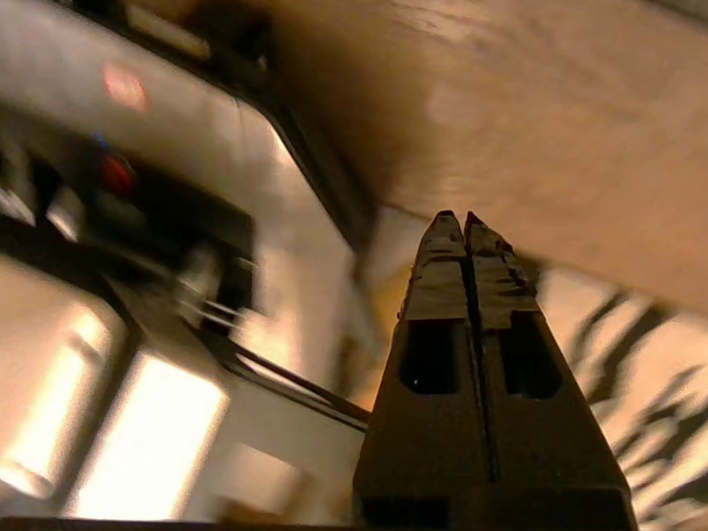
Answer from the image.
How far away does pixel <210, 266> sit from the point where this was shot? About 51.3 cm.
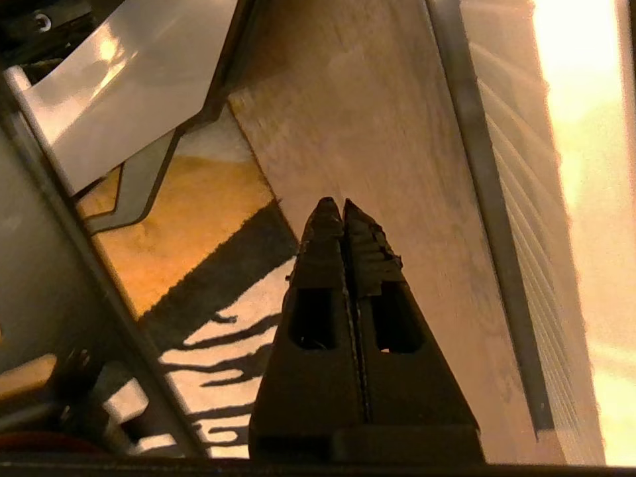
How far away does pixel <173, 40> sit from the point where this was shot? About 28.2 cm.
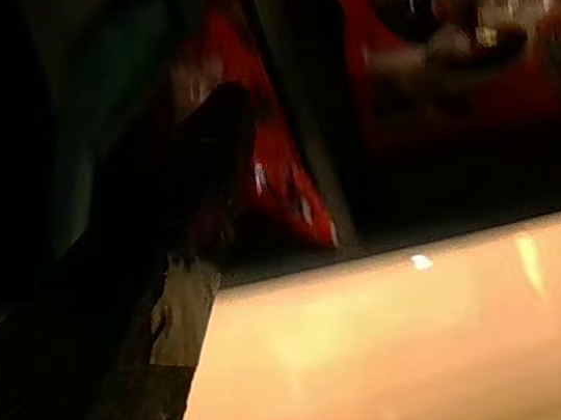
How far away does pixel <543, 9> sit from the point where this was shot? About 15.1 cm.
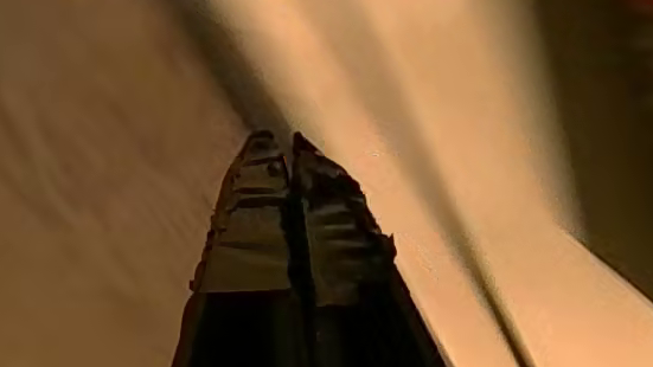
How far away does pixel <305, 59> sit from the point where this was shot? About 19.4 cm.
